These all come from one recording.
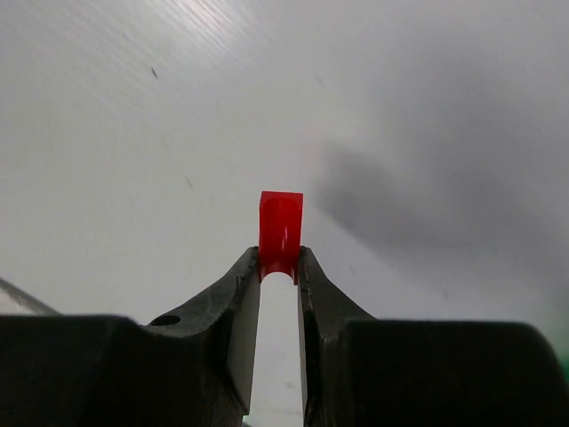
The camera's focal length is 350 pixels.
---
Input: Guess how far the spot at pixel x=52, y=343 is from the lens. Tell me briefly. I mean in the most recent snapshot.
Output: 3.2 cm from the camera.
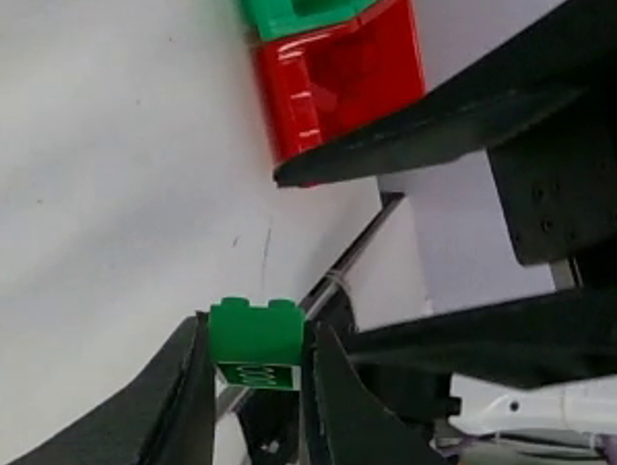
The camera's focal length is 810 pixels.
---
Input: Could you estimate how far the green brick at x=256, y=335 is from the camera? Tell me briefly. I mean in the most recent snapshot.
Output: Close to 13.3 cm.
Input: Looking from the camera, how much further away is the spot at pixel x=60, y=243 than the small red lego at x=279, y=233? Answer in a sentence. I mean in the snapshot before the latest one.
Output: It's 11.2 cm farther away.
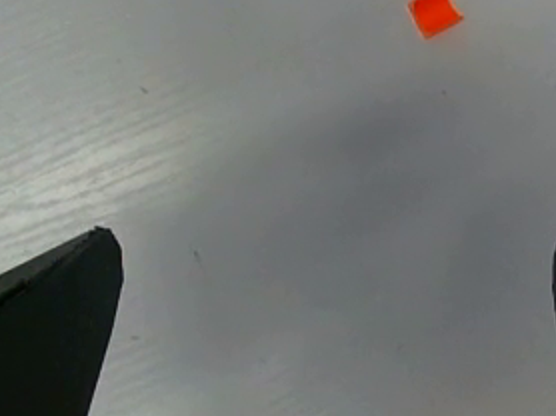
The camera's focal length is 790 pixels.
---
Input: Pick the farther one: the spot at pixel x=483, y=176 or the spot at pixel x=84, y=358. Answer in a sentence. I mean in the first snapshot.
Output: The spot at pixel x=483, y=176 is further away.
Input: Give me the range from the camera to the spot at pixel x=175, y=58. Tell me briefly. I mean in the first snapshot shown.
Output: Maybe 16.2 cm.
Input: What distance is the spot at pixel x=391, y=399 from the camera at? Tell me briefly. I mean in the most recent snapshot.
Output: Roughly 31.7 cm.
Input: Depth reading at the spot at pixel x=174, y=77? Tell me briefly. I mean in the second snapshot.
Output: Approximately 54.9 cm.
